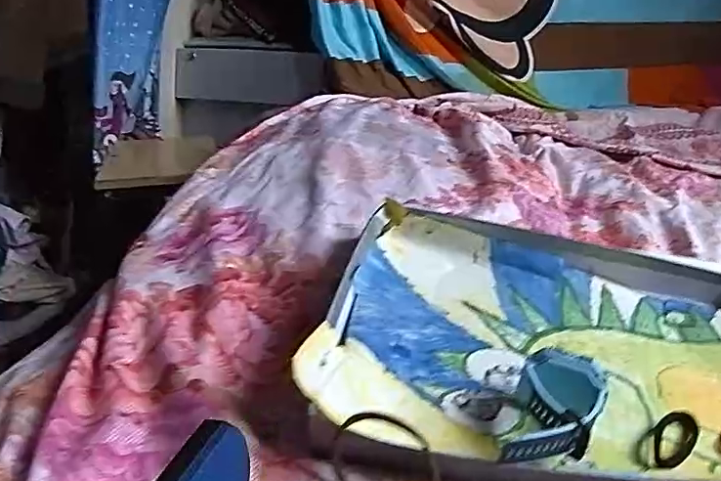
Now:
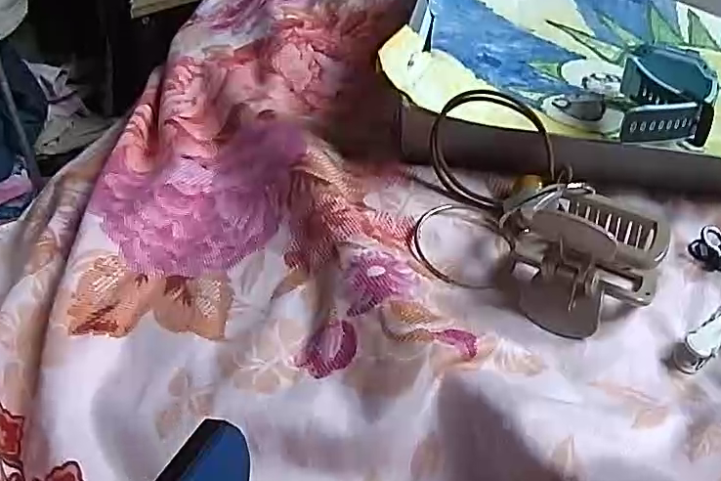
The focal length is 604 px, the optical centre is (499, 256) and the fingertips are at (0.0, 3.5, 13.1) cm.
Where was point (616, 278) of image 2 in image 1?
out of view
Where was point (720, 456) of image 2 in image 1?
out of view
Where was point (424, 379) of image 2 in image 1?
out of view
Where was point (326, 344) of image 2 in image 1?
out of view
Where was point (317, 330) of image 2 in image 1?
out of view
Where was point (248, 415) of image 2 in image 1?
out of view
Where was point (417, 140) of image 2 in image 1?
[322, 437]
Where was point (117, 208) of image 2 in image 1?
[61, 461]
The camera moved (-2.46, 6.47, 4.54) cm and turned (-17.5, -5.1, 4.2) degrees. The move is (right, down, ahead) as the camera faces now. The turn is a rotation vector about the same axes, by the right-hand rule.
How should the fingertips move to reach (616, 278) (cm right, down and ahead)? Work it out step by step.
Match in image 1: out of view, so can't triangulate
Estimated depth ≈ 23.5 cm
Right of the camera = (x - centre x) · depth / focal length = (616 - 499) · 23.5 / 604 = 4.6 cm
Down from the camera = (y - centre y) · depth / focal length = (278 - 256) · 23.5 / 604 = 0.9 cm
Offset = (right, down, depth) - fingertips = (4.6, 0.9, 23.5) - (0.0, 3.5, 13.1) = (4.6, -2.6, 10.4) cm
Between the fingers? no
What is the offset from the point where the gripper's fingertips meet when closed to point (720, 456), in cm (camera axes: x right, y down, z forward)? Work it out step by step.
Match in image 1: out of view, so can't triangulate
Estimated depth ≈ 18.2 cm
Right of the camera ≈ 7.3 cm
Down from the camera ≈ 6.6 cm
Offset = (right, down, depth) - fingertips = (7.3, 6.6, 18.2) - (0.0, 3.5, 13.1) = (7.3, 3.1, 5.1) cm
Between the fingers? no
